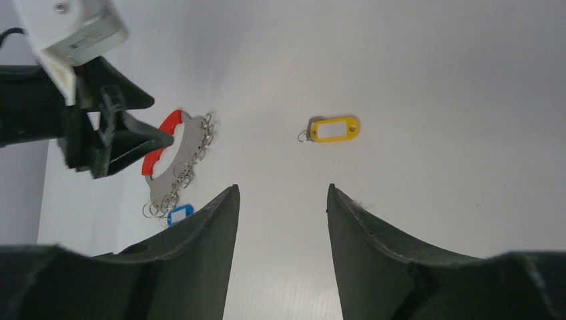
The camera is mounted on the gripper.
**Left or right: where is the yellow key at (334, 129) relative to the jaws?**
Right.

